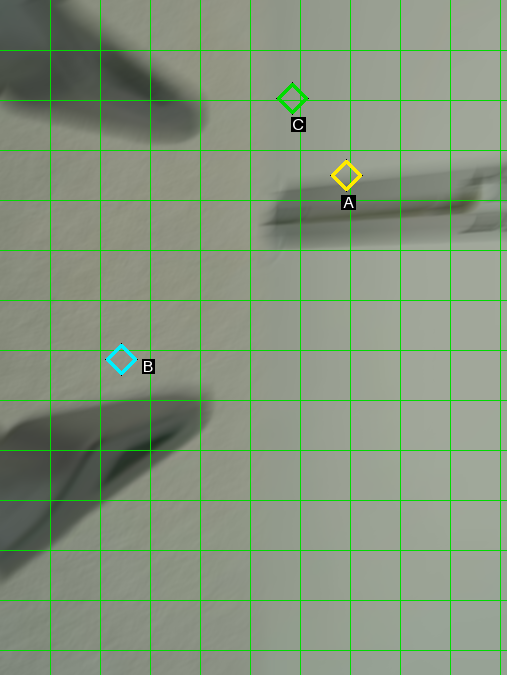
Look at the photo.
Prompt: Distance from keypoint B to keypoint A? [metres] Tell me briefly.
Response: About 0.509 meters apart.

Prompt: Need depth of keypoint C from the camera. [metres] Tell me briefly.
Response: It's about 0.778 meters away.

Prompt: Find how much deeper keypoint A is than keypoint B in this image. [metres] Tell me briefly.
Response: by 0.433 meters

